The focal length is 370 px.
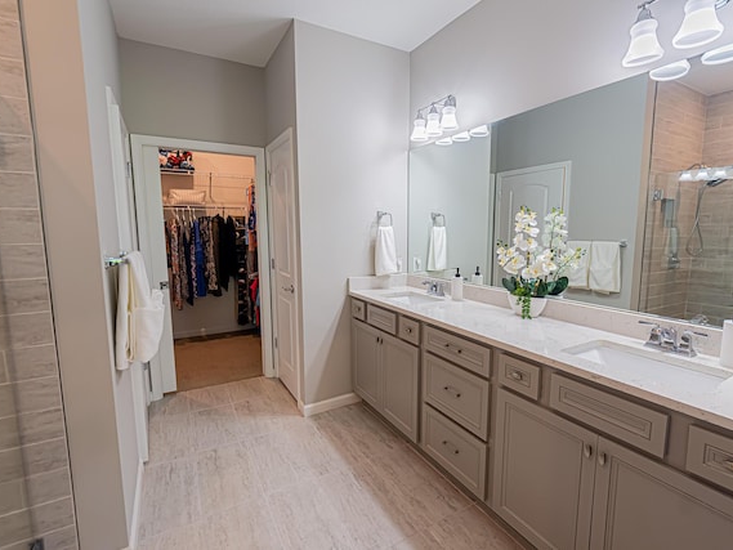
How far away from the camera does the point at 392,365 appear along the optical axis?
2382 mm

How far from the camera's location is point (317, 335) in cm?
278

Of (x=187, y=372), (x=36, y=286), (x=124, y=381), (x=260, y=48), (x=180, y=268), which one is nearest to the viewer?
(x=36, y=286)

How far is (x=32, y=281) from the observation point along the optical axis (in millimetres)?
1310

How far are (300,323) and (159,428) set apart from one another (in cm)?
123

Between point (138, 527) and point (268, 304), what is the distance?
1.88 m

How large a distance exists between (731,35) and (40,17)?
2.44m

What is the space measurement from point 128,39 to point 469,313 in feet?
10.2

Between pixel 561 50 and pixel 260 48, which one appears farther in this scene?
pixel 260 48

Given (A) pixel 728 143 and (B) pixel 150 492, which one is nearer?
(A) pixel 728 143

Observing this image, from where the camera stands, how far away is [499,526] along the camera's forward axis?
1.73m

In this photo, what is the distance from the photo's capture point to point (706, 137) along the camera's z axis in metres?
1.40

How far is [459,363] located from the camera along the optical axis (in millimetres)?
1817

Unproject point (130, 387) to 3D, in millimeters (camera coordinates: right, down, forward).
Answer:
(-1212, 577, 1922)

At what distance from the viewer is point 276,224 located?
3161mm

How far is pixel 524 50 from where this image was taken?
2.06 metres

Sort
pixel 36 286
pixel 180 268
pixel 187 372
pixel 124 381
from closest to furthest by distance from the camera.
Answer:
pixel 36 286, pixel 124 381, pixel 187 372, pixel 180 268

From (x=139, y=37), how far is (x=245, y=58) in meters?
0.73

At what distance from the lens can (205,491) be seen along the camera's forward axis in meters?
2.02

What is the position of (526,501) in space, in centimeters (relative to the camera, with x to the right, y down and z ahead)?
(66, 93, 151)

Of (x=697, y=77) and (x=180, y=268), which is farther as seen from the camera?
(x=180, y=268)

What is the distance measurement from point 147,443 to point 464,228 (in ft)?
8.29

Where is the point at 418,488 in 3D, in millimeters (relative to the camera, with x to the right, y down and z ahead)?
(281, 1159, 1998)
